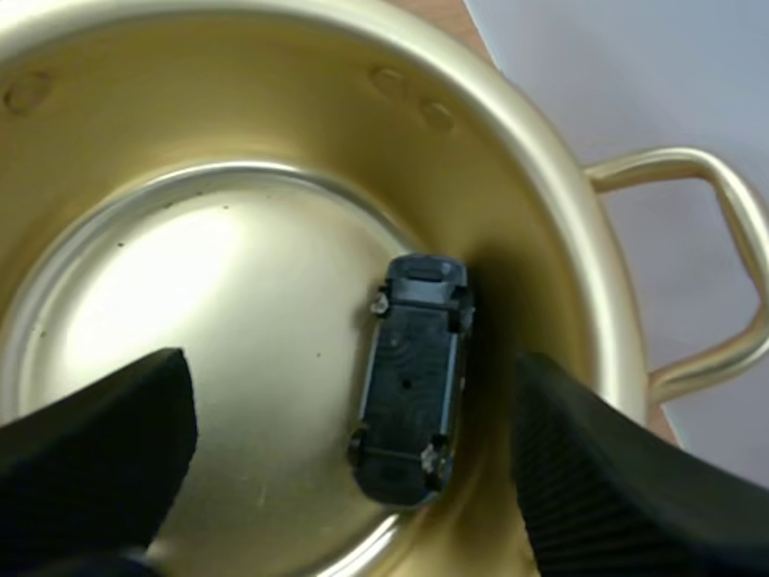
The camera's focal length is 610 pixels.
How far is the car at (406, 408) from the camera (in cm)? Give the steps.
Actual size ≈ 6.6 cm
Edges: (392, 505), (430, 255)
Apparent size = √((430 - 392)² + (505 - 255)²) = 253 px
Depth = focal length × actual size / apparent size = 610 × 6.6 / 253 = 15.9 cm
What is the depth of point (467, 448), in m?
0.17
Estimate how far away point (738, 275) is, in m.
0.16
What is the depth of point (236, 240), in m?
0.18
